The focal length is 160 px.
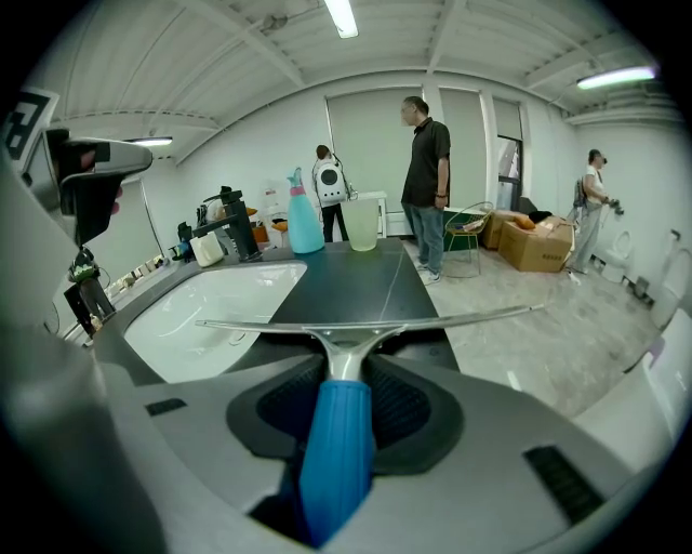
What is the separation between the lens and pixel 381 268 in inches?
9.72

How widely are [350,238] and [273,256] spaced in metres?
0.197

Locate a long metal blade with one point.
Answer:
(368, 321)

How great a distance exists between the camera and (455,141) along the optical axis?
179.1 centimetres

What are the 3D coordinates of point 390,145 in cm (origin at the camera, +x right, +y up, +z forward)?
(69.5, 198.6, 206.7)

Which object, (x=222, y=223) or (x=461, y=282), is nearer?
(x=222, y=223)

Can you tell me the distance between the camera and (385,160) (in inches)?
86.52

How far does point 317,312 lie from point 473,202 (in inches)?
125.82

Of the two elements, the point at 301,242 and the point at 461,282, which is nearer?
the point at 301,242

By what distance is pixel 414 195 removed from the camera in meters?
1.162

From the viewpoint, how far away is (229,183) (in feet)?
8.716

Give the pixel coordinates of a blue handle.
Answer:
(338, 456)

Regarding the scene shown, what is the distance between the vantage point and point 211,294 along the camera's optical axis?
0.391 meters

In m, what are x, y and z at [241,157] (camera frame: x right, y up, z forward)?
(-1.969, 2.233, 2.385)

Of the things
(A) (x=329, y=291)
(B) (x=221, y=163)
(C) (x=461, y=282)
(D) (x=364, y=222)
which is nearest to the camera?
(A) (x=329, y=291)

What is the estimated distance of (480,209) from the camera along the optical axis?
2002mm

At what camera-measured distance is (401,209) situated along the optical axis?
2526mm

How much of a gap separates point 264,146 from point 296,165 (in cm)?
75.2

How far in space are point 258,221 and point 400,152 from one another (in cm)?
284.9
